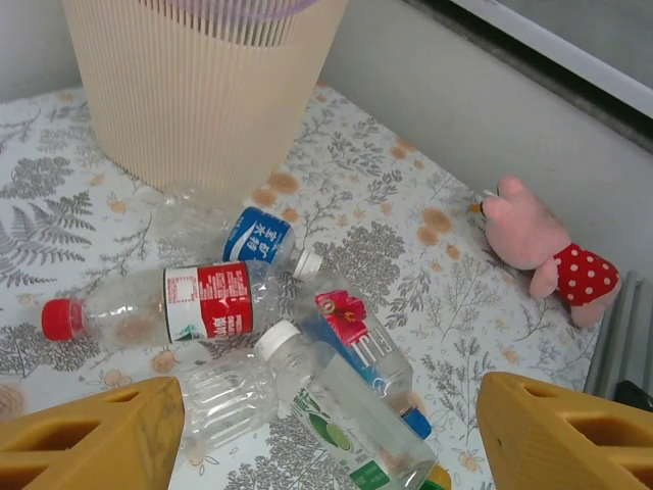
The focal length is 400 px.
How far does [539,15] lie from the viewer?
569 mm

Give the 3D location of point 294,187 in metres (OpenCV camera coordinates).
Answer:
(-0.036, -0.074, 0.518)

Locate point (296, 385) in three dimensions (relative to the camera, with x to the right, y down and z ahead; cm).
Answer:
(-2.0, 10.9, 31.3)

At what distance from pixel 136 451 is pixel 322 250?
15.51 inches

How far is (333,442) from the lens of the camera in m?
0.310

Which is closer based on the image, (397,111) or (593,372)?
(593,372)

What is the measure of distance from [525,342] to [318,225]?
0.282 metres

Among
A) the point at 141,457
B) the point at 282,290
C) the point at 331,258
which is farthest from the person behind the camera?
the point at 331,258

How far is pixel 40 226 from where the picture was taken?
37.8cm

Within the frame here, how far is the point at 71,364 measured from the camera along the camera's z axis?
12.29 inches

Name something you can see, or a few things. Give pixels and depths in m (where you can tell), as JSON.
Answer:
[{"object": "clear red-labelled bottle", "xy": [203, 299]}, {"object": "blue-labelled bottle", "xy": [254, 238], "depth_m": 0.369}]

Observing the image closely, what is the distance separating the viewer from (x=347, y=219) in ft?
1.673

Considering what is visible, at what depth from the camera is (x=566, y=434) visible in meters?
0.063

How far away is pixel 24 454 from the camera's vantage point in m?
0.061

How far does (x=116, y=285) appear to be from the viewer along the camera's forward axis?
338 mm

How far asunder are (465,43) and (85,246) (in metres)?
0.643

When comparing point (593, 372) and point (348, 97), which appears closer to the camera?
point (593, 372)

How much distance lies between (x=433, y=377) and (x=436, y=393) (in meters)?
0.017
